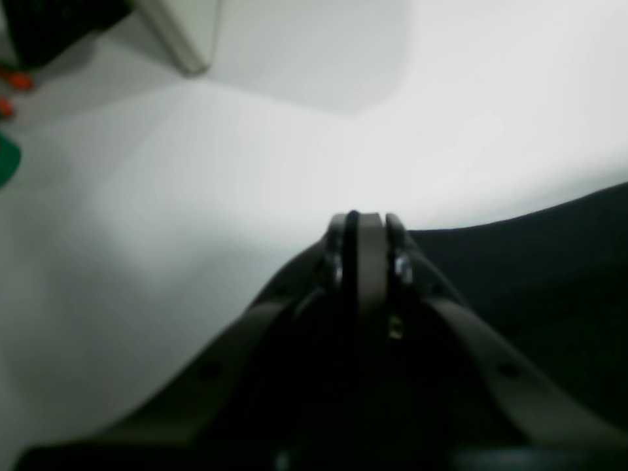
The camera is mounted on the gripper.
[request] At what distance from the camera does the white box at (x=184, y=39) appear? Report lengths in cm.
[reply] Somewhere near 29.1 centimeters.
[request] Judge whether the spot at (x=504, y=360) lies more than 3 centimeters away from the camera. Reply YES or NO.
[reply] YES.
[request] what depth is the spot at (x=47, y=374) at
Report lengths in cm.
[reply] About 27.2 centimeters from the camera.
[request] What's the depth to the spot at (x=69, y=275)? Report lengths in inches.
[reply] Close to 11.6 inches.
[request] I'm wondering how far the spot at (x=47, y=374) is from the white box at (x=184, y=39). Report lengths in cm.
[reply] Around 26.4 centimeters, point to point.
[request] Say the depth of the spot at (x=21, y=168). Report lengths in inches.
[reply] It's about 13.7 inches away.
